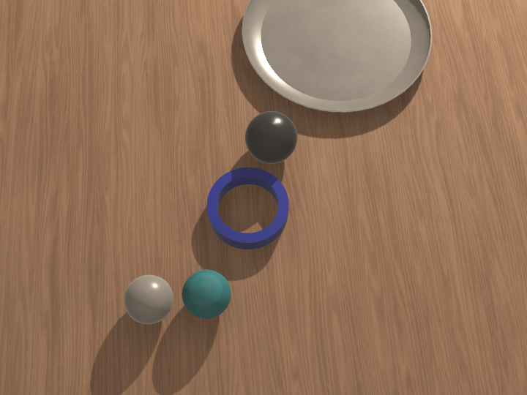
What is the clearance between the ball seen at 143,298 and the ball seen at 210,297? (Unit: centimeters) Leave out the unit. 1.0
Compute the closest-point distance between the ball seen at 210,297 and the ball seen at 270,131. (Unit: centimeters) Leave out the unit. 15.5
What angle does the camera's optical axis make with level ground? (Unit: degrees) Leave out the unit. 67
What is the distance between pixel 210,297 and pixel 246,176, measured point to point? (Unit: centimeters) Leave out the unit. 17.1
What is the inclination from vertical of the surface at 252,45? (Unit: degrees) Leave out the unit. 64
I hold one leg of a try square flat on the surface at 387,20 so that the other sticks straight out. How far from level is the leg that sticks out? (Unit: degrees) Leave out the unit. 90
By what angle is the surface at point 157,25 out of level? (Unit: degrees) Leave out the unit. 0
